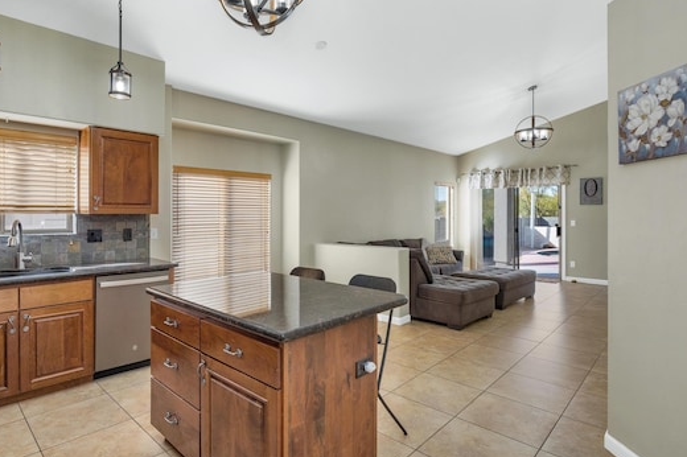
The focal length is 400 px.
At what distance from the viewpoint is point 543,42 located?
14.4 ft

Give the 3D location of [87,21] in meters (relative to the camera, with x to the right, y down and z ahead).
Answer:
(-2.00, -1.61, 2.99)

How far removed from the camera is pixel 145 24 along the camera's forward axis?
3.13m

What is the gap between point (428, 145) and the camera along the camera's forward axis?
27.1ft

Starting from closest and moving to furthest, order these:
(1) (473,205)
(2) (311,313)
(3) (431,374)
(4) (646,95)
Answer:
(2) (311,313) → (4) (646,95) → (3) (431,374) → (1) (473,205)

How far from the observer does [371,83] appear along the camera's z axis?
15.7 ft

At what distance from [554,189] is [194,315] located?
8238 mm

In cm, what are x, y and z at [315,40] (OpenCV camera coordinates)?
(-27, -172, 364)

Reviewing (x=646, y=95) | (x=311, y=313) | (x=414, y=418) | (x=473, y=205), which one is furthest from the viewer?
(x=473, y=205)

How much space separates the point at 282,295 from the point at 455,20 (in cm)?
296

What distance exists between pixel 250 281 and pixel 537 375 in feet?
8.42

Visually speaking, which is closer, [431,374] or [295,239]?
[431,374]

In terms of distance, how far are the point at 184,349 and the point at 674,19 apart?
115 inches

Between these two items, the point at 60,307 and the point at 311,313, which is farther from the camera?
the point at 60,307

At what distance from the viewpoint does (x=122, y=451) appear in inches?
90.3

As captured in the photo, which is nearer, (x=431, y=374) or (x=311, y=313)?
(x=311, y=313)

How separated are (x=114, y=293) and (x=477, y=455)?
285cm

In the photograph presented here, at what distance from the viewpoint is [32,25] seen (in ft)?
9.55

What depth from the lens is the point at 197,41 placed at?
3399 millimetres

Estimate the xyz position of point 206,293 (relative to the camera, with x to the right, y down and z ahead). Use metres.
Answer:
(-0.76, 0.36, 2.19)

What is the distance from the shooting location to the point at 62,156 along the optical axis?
3.44 m

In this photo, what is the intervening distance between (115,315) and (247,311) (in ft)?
6.66

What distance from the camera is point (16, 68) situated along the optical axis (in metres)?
2.85
